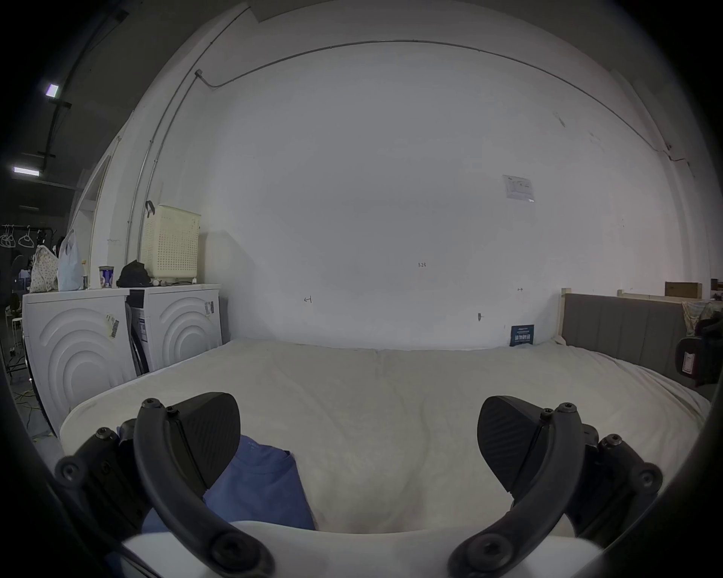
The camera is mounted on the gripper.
Query: Depth to the surface at (263, 174), please.
Result: 124.8 cm
Query: Estimate the camera's range to the surface at (450, 310).
Result: 110.1 cm
Query: Does the surface at (368, 124) fall at a range of less than 200 cm from the camera? True or false?
Result: True
